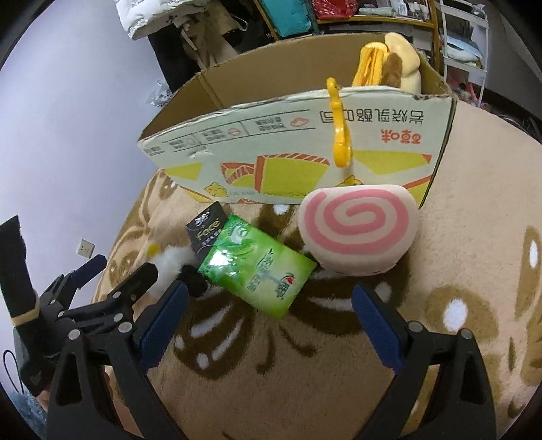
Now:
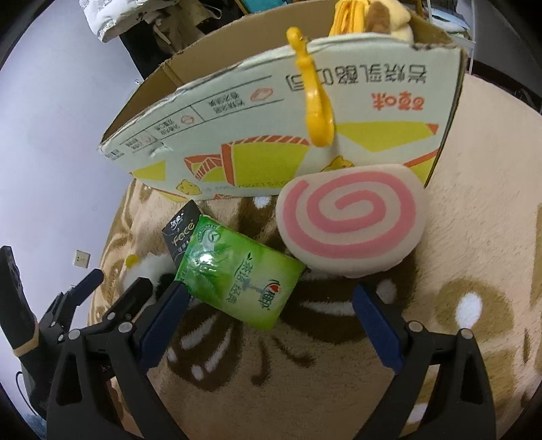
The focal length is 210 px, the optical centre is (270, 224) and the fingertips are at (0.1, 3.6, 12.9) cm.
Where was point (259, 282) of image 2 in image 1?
[276, 274]
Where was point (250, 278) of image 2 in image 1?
[270, 270]
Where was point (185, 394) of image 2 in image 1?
[188, 382]
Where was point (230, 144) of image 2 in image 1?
[265, 157]
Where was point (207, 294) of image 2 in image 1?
[230, 281]
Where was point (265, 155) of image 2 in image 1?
[292, 169]
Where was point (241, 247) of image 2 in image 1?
[265, 243]
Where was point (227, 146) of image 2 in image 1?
[262, 158]
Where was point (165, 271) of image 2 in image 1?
[186, 262]
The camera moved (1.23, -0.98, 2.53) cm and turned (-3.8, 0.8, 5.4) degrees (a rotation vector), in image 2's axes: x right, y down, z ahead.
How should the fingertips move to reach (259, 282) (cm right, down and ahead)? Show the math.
In image 1: (276, 274)
Lens distortion: small
With the camera's turn undone = (276, 274) rotated by (3.8, -0.8, -5.4) degrees = (277, 259)
Disparity in y = 259 - 282 = -23 px
Pixels from centre = 259 - 224 = 35 px
Depth = (focal length × move down - pixels from centre × move ahead) / disparity = (210 × (-0.98) - 35 × 2.53) / (-23) = (-205.8 - 88.55) / (-23) = -294.35 / (-23) = 12.8 cm
Right of the camera = (x - centre x) × depth / focal length = (259 - 270) × 12.8 / 210 = -0.7 cm
Down from the camera = (y - centre y) × depth / focal length = (282 - 224) × 12.8 / 210 = 3.5 cm
Offset = (right, down, depth) - fingertips = (-0.7, 3.5, 12.8) - (0.1, 3.6, 12.9) = (-0.8, -0.1, -0.1) cm
Would closing now pinch that exact spot? yes
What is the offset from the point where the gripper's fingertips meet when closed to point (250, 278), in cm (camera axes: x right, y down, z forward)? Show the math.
In image 1: (270, 270)
Lens distortion: small
With the camera's turn undone = (270, 270) rotated by (3.8, -0.8, -5.4) degrees = (271, 256)
Disparity in y = 256 - 278 = -22 px
Pixels from centre = 256 - 224 = 32 px
Depth = (focal length × move down - pixels from centre × move ahead) / disparity = (210 × (-0.98) - 32 × 2.53) / (-22) = (-205.8 - 80.96) / (-22) = -286.76 / (-22) = 13.0 cm
Right of the camera = (x - centre x) × depth / focal length = (250 - 270) × 13.0 / 210 = -1.2 cm
Down from the camera = (y - centre y) × depth / focal length = (278 - 224) × 13.0 / 210 = 3.3 cm
Offset = (right, down, depth) - fingertips = (-1.2, 3.3, 13.0) - (0.1, 3.6, 12.9) = (-1.3, -0.3, 0.1) cm
Would closing now pinch that exact spot? yes
